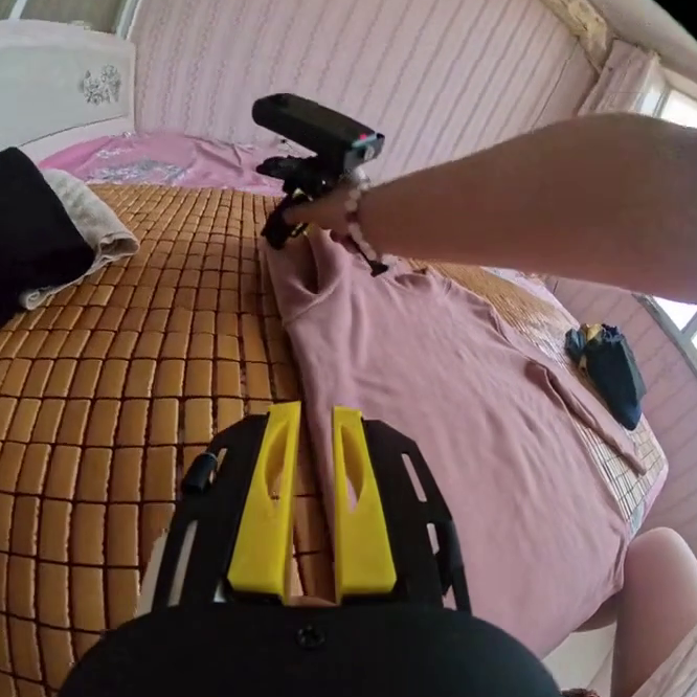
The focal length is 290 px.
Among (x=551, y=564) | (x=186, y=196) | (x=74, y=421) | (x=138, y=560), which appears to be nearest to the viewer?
(x=138, y=560)

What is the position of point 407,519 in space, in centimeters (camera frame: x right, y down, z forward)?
(1.7, 4.5, 7.0)

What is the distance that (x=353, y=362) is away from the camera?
33.4cm

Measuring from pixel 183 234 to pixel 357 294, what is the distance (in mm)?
323

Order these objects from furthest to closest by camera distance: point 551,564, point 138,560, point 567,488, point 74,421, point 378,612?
point 567,488
point 551,564
point 74,421
point 138,560
point 378,612

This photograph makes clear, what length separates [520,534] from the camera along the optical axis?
25.8 centimetres

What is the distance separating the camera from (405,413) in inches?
12.41

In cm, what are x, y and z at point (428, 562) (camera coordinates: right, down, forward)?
(2.1, 5.0, 5.8)

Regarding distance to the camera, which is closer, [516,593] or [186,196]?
[516,593]

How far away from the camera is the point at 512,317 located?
0.842 meters

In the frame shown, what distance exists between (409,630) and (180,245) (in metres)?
0.534

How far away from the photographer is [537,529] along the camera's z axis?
273 mm

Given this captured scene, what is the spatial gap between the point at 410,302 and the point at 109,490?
50.6 cm

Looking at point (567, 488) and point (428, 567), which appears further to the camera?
point (567, 488)

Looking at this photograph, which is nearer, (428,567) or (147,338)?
(428,567)

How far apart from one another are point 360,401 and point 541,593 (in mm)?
302

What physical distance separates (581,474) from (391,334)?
16.36 inches

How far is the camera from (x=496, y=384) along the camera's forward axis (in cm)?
46.1

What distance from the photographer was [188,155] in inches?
39.33

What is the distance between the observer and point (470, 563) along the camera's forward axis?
21.0cm

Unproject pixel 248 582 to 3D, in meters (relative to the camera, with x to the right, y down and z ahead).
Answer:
(-0.022, 0.052, 0.050)

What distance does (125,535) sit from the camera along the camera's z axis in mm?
137

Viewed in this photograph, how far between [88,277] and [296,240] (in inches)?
11.91
